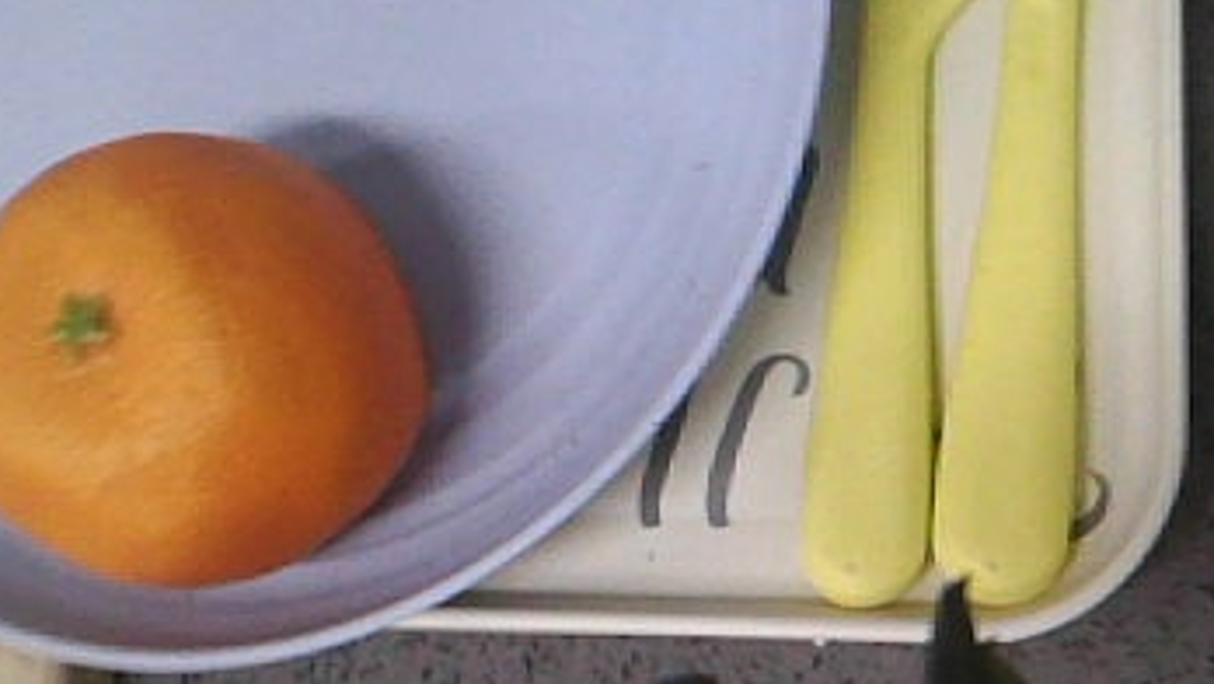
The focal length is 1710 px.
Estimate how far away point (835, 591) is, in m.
0.28
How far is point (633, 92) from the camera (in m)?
0.31
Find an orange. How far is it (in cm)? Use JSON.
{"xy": [179, 368], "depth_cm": 25.1}
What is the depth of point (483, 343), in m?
0.30
